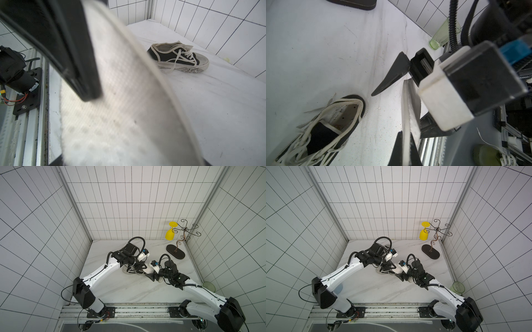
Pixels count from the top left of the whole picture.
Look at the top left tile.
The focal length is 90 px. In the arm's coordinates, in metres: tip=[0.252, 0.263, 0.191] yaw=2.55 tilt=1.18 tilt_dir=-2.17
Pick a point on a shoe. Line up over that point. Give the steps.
Shoe: pixel (178, 57)
Going straight down, the gripper lands at: (128, 155)
Gap right in the image ≈ 0.180 m
Gap up in the image ≈ 0.263 m
Image right, in the arm's axes = (cos(yaw), sin(yaw)) = (cos(2.55), sin(2.55)) = (-0.830, 0.558)
Image up, in the arm's axes = (-sin(yaw), cos(yaw)) = (-0.558, -0.830)
Move = gap right × image right + gap up × image up = 0.180 × (-0.830, 0.558) + 0.263 × (-0.558, -0.830) = (-0.296, -0.118) m
Goal = tip + move = (0.252, 0.263) + (-0.296, -0.118) = (-0.044, 0.145) m
Length of the move = √((-0.296)² + (-0.118)²) = 0.319 m
Already lined up (within 0.02 m)? 0.319 ≥ 0.02, so no
